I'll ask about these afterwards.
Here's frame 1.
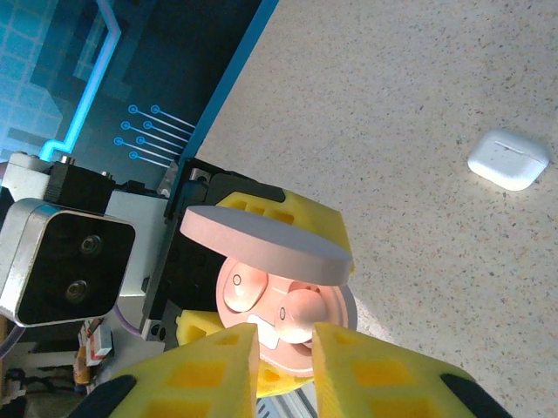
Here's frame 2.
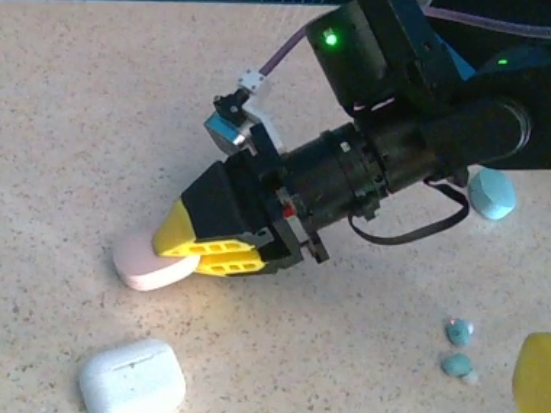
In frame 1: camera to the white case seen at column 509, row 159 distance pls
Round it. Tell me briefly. About 0.30 meters.
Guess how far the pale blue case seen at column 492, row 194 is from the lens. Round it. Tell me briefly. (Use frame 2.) Maybe 0.60 meters.
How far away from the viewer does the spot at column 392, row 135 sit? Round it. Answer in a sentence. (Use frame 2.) It's about 0.36 meters away.
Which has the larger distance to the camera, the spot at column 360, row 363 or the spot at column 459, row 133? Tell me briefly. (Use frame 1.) Farther: the spot at column 459, row 133
